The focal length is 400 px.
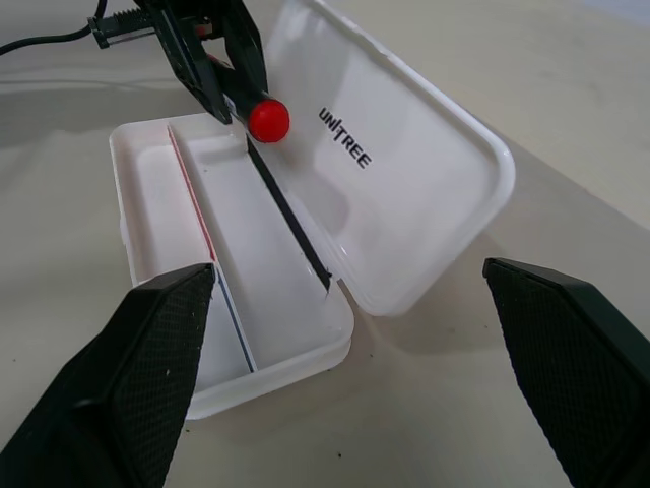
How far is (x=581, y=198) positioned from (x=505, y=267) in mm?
225

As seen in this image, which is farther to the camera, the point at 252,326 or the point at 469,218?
the point at 252,326

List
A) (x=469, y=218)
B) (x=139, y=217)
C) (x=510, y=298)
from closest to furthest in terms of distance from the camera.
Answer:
(x=510, y=298) → (x=469, y=218) → (x=139, y=217)

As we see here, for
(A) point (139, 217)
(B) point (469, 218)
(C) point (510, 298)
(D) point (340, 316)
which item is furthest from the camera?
(A) point (139, 217)

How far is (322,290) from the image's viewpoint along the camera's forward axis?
0.20m

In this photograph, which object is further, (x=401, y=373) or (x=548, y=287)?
(x=401, y=373)

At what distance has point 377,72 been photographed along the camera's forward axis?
0.19 meters

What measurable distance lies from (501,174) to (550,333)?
77 millimetres

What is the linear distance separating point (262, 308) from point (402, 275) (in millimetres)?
70

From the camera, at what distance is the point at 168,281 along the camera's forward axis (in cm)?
8.1

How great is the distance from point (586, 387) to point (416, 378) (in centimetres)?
11.7

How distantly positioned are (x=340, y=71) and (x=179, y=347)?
7.03 inches

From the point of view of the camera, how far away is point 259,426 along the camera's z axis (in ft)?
0.52

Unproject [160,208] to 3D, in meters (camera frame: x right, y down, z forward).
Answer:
(-0.093, -0.021, 0.236)

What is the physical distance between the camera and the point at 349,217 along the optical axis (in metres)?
0.20

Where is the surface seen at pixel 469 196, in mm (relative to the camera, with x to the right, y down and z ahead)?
(56, -18, 148)

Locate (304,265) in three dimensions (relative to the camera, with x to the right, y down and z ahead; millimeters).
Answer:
(-8, 12, 213)

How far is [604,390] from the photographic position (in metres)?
0.06

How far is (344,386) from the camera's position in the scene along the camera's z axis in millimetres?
174

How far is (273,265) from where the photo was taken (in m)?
0.21

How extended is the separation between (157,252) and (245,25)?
130mm

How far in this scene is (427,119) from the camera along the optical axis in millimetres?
166
